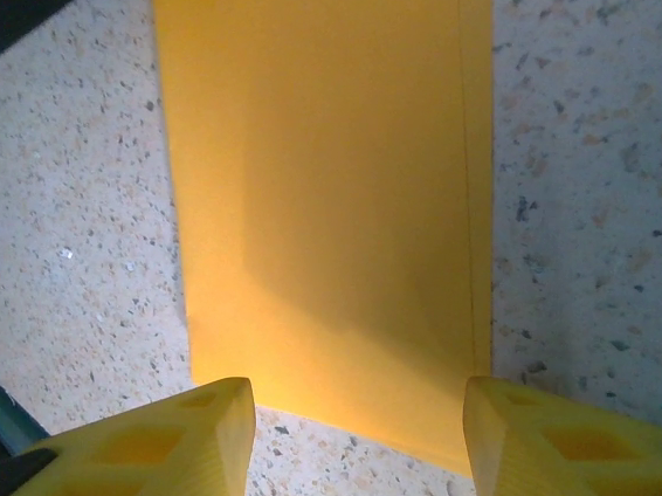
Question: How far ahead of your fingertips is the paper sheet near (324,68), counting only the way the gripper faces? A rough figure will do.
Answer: 4 centimeters forward.

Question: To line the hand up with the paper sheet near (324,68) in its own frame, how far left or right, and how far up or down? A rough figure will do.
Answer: 1 centimeter left, 6 centimeters up.

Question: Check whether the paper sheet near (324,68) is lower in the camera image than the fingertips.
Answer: No.

